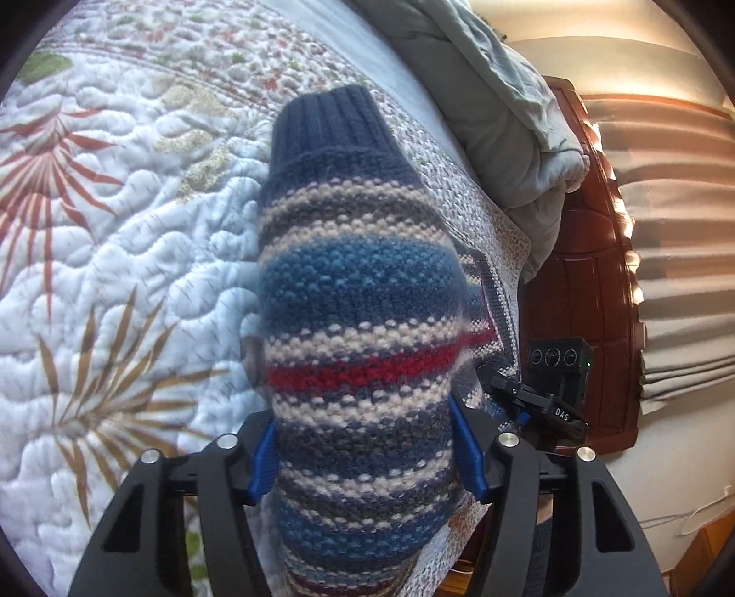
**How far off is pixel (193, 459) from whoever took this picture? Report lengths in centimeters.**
Maybe 6.8 cm.

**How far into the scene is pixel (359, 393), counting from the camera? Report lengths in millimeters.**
The depth is 81 mm.

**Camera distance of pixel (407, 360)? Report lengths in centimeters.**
It's roughly 8.5 cm from the lens.

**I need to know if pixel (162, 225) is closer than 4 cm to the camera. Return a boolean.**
false

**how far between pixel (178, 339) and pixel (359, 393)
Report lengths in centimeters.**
It's about 7.9 cm.

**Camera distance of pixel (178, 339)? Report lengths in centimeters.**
I'd say 9.8 cm.

